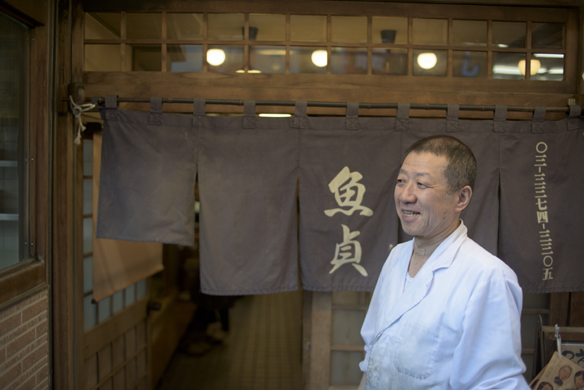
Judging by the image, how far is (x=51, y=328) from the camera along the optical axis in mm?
3010

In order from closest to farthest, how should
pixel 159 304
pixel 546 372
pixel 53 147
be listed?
1. pixel 546 372
2. pixel 53 147
3. pixel 159 304

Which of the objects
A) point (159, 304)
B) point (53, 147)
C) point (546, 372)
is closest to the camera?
point (546, 372)

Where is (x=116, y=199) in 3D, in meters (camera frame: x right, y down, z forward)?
(-1.55, 0.04, 3.00)

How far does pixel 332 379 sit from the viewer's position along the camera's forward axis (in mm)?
3396

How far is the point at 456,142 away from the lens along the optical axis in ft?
5.39

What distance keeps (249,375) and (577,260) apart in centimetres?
482

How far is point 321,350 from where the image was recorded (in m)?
3.33

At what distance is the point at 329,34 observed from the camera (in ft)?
10.3

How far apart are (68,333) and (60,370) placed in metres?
0.34

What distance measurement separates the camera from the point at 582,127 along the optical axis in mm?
3006

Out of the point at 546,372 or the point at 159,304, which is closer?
the point at 546,372

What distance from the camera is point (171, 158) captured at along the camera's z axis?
2.98 metres

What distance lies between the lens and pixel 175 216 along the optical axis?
298 cm

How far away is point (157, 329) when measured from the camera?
5.76 m

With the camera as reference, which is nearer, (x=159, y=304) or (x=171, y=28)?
(x=171, y=28)

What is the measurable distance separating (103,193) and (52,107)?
33.5 inches

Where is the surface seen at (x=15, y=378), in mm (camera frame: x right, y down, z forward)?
(-2059, 1364, 2533)

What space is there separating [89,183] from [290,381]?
426cm

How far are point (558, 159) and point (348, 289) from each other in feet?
7.15

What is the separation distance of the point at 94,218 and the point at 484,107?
3.84m

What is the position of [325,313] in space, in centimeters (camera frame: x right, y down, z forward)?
(33, 116, 332)
